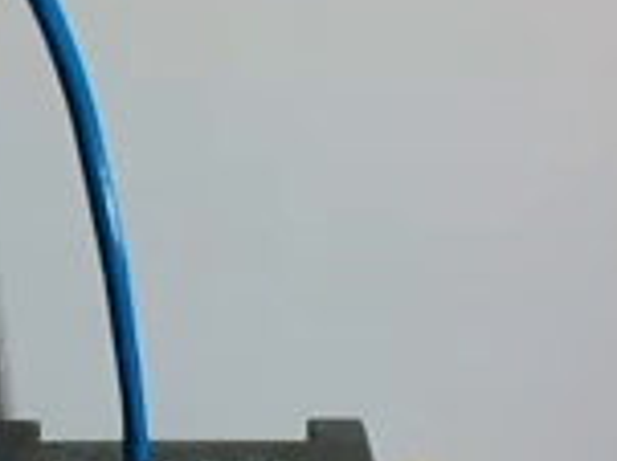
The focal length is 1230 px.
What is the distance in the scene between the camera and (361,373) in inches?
46.00

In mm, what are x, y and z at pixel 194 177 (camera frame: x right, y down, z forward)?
(-97, -46, 1052)

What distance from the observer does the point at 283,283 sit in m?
1.111

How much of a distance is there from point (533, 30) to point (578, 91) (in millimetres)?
75

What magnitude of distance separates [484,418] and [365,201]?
273mm

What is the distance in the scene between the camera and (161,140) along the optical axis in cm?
103.1

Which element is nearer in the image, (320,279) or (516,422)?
(320,279)

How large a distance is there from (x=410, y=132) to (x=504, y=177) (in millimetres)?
104

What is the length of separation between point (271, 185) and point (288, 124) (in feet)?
0.179

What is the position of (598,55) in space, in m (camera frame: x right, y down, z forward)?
(0.248, -0.150, 1.131)

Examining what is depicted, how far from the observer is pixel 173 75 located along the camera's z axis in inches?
40.02

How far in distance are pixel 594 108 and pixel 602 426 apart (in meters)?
0.334

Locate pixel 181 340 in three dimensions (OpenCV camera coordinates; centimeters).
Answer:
(-11.3, 9.9, 109.8)

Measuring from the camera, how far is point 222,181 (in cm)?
106.0

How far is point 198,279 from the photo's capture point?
3.555 ft

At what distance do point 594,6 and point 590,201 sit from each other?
178mm

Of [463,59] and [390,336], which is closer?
[463,59]

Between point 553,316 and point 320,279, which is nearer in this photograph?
point 320,279

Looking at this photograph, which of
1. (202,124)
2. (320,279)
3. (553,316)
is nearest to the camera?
(202,124)

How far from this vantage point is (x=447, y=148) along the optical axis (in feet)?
3.658

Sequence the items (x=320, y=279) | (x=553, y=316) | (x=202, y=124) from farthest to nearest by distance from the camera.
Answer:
(x=553, y=316) > (x=320, y=279) > (x=202, y=124)

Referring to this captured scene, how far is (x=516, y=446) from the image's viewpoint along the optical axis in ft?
4.120

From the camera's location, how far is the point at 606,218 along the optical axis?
119.1cm
